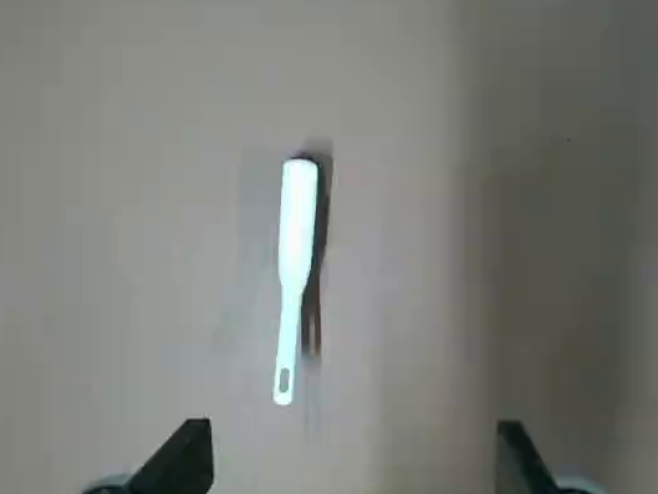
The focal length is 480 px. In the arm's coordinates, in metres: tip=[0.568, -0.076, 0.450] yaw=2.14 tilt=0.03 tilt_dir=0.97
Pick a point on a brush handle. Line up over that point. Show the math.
Brush handle: pixel (290, 301)
Where the gripper would land: (378, 258)
Offset right in the image ≈ -0.106 m
Offset up in the image ≈ -0.049 m
Image right, in the arm's axes = (cos(yaw), sin(yaw)) = (cos(2.14), sin(2.14)) = (-0.539, 0.842)
Image up, in the arm's axes = (-sin(yaw), cos(yaw)) = (-0.842, -0.539)
Move = offset right × image right + offset up × image up = -0.106 × (-0.539, 0.842) + (-0.049) × (-0.842, -0.539) = (0.098, -0.063) m
Target = tip + move = (0.568, -0.076) + (0.098, -0.063) = (0.666, -0.139) m
Distance to move = √(0.098² + (-0.063)²) = 0.117 m
Lined up before the move (within 0.02 m)? 0.117 ≥ 0.02, so no
